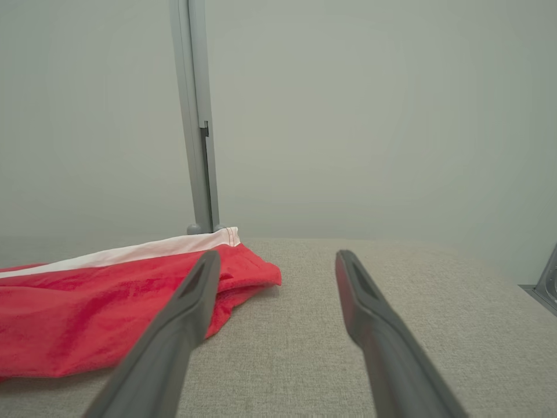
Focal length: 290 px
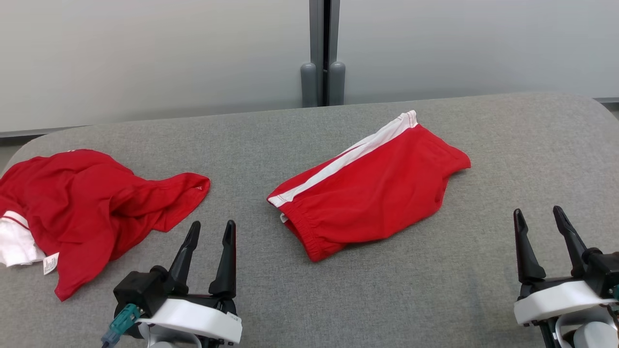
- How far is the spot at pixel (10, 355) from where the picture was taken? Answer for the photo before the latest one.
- Maybe 6.8 inches.
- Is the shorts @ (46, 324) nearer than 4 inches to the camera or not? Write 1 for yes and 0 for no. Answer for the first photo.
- 0
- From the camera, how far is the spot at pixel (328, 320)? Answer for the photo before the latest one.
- I'd estimate 10.3 inches.
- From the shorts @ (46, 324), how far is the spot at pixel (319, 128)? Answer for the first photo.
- 23.9 inches or so.
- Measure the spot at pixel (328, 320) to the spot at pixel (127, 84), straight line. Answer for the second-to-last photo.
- I'd say 25.5 inches.
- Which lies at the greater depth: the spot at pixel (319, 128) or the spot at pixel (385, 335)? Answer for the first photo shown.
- The spot at pixel (319, 128) is the more distant one.
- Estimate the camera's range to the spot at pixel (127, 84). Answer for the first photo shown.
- That's 24.9 inches.
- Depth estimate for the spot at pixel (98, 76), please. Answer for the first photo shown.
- The depth is 24.6 inches.
